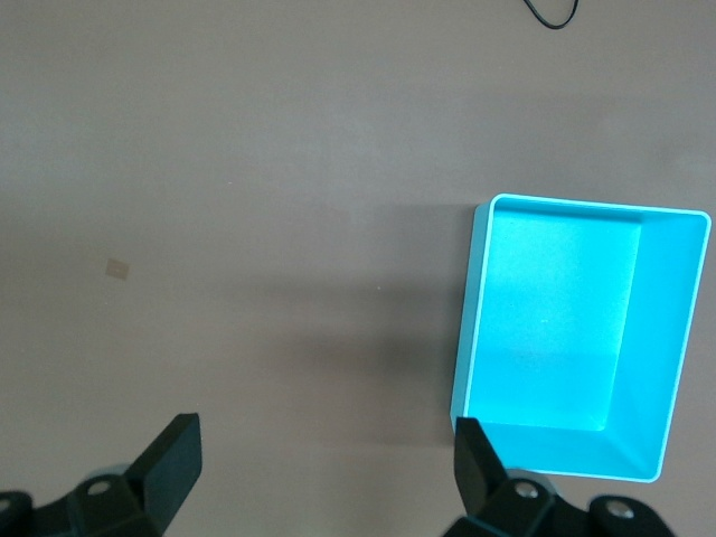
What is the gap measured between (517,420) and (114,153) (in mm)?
651

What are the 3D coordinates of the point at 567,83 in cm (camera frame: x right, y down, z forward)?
(26.2, -23.7, 54.3)

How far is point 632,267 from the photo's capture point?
57.2cm

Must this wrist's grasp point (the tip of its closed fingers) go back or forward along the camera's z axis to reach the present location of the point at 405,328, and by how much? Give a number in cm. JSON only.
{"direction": "forward", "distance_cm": 42.4}

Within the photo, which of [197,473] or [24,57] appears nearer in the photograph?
[197,473]

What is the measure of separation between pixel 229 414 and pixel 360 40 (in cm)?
52.8

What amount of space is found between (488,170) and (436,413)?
0.34 m

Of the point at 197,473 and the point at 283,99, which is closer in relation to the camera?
the point at 197,473

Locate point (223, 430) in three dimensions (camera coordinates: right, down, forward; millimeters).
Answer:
(-195, 226, 609)

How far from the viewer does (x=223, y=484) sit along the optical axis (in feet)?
2.04

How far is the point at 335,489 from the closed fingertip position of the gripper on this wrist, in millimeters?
524

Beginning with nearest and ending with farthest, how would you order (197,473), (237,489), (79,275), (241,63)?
(197,473)
(241,63)
(79,275)
(237,489)

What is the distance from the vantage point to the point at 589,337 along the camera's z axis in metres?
0.59

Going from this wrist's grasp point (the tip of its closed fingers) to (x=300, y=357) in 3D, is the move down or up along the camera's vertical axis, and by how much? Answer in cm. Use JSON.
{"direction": "down", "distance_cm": 6.0}

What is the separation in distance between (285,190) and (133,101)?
225mm

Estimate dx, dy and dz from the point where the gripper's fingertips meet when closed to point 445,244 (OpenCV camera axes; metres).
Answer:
(0.123, -0.094, 0.408)

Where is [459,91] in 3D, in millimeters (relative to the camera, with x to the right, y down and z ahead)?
(125, -227, 546)

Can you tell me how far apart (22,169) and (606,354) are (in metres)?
0.82

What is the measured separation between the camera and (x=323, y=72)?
1.786 feet

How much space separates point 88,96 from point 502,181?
54.5 centimetres

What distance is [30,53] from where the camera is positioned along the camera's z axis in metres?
0.55

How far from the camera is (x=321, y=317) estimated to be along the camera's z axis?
23.08 inches

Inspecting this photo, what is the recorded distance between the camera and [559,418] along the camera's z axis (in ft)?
1.97

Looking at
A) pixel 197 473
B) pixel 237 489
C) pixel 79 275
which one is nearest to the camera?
pixel 197 473

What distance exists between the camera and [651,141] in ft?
1.81

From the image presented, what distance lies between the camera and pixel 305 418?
1.988 ft
